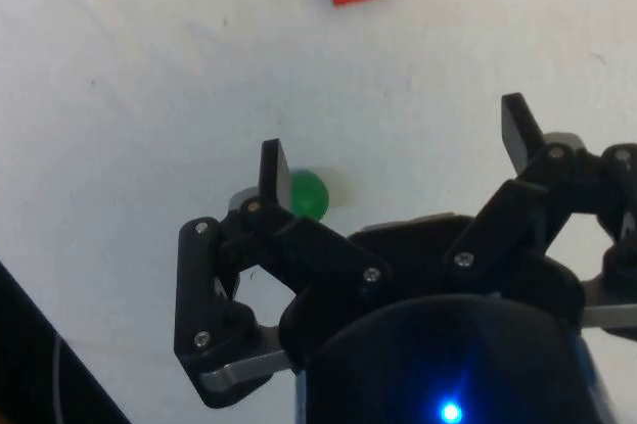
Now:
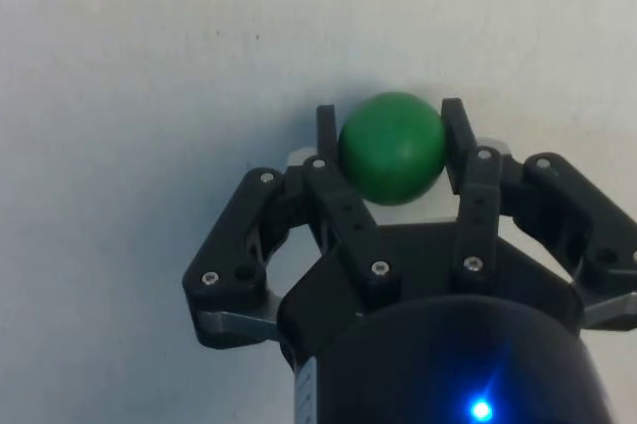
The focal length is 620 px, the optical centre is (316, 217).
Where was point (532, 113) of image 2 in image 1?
[407, 169]
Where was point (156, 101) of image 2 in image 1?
[210, 196]
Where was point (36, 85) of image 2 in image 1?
[153, 198]
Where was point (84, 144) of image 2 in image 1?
[181, 220]
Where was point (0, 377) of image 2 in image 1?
[165, 343]
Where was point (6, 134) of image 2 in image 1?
[144, 222]
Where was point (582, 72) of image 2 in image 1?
[426, 145]
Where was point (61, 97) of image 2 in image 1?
[166, 201]
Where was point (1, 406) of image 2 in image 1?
[168, 359]
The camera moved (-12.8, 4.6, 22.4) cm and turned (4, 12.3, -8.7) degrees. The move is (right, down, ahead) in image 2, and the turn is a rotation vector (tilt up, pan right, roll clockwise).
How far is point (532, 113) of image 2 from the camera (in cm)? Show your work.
In image 1: (407, 169)
Lens distortion: small
Corrected for the turn = (407, 169) rotated by (-4, -12.3, 8.7) degrees = (276, 217)
Shift in x = 276 - 532 = -256 px
Pixels from centre = 276 - 316 = -40 px
Depth = (focal length × move right - pixels from centre × move ahead) / shift = (620 × (-12.8) - (-40) × 22.4) / (-256) = (-7936 - (-896)) / (-256) = -7040 / (-256) = 27.5 cm
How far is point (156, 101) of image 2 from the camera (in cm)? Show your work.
In image 1: (210, 196)
Lens distortion: small
Corrected for the turn = (210, 196) rotated by (-4, -12.3, 8.7) degrees = (68, 212)
Shift in y = 212 - 101 = 111 px
Pixels from centre = 212 - 217 = -5 px
Depth = (focal length × move down - pixels from centre × move ahead) / shift = (620 × 4.6 - (-5) × 22.4) / 111 = (2852 - (-112)) / 111 = 2964 / 111 = 26.7 cm
